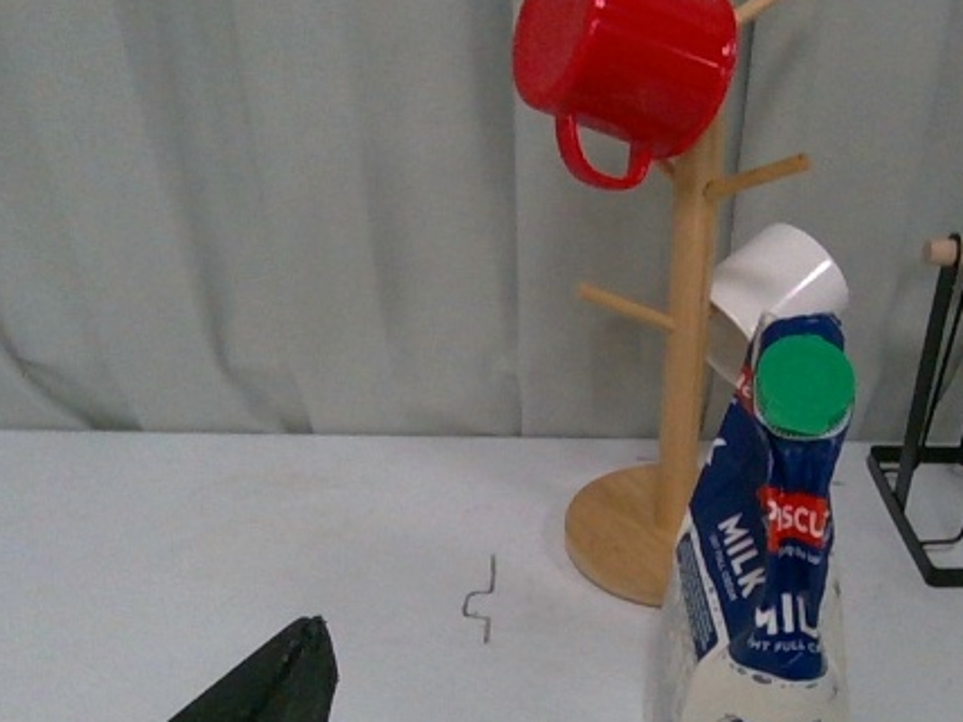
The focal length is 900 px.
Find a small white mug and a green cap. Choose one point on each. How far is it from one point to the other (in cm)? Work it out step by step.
Small white mug: at (784, 273), depth ≈ 46.1 cm
Green cap: at (804, 369), depth ≈ 25.6 cm
Gap in the image plane ≈ 7.5 cm
Depth gap = 46.1 - 25.6 = 20.5 cm
Total distance = √(gap in the image plane² + depth gap²) = √(7.5² + 20.5²) = 21.8 cm
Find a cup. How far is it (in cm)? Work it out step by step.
Pixel: (624, 48)
Opposite edges: (513, 36), (718, 108)
Size in the image = √((718 - 513)² + (108 - 36)²) = 217 px
Physical size ≈ 9.0 cm
Depth = focal length × physical size / size in the image = 900 × 9.0 / 217 = 37.3 cm
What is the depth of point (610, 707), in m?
0.428
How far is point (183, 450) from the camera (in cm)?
61.0
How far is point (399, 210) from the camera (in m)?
0.514
